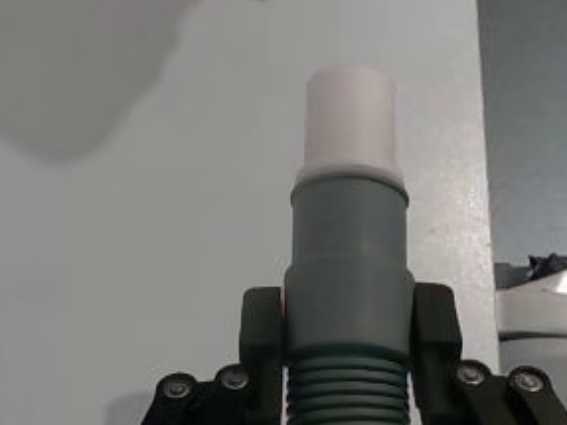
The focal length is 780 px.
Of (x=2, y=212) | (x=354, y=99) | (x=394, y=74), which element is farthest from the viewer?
(x=394, y=74)

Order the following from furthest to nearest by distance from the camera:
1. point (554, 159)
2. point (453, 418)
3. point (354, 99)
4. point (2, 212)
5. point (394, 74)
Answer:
point (554, 159), point (394, 74), point (2, 212), point (354, 99), point (453, 418)

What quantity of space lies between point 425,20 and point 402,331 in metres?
0.22

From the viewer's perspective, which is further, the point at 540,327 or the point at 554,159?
the point at 554,159

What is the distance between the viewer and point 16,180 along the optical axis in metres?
0.28

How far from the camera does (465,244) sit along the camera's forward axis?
305 millimetres

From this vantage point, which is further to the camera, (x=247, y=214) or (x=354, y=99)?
(x=247, y=214)

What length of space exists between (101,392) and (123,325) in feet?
0.08

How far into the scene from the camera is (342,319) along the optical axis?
15.9 centimetres

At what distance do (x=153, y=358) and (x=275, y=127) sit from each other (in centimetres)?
10.9

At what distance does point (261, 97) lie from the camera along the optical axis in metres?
0.33

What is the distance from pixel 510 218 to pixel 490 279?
801mm

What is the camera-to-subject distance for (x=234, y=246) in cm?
29.1

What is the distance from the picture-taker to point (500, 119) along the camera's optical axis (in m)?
1.12

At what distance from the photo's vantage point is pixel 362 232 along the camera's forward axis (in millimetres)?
169

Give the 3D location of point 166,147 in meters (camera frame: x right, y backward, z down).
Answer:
(-0.045, -0.305, -0.025)

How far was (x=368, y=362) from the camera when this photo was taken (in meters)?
0.16

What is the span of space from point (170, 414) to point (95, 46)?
21.0 centimetres

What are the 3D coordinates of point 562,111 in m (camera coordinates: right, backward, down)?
(0.414, -1.139, -0.149)

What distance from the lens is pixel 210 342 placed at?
0.27m

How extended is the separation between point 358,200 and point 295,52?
0.18 metres

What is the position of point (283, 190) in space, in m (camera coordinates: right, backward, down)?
(0.000, -0.309, -0.008)

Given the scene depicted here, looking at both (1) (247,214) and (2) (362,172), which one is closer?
(2) (362,172)
